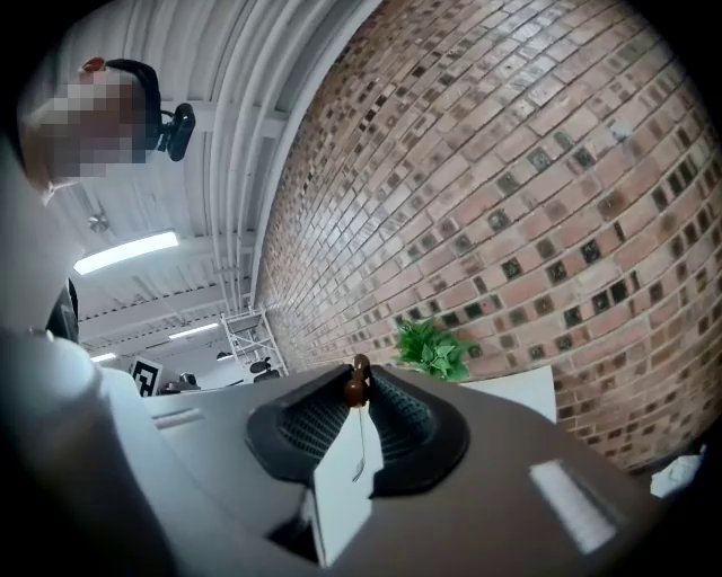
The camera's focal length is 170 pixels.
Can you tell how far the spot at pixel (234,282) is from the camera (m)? 2.497 m
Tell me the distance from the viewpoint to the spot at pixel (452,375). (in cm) 36.5 cm
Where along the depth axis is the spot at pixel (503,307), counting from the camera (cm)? 37.3 cm
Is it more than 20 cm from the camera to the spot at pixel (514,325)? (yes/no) Yes
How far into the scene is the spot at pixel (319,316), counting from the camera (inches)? 43.4 in
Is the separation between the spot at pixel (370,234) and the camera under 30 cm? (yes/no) No
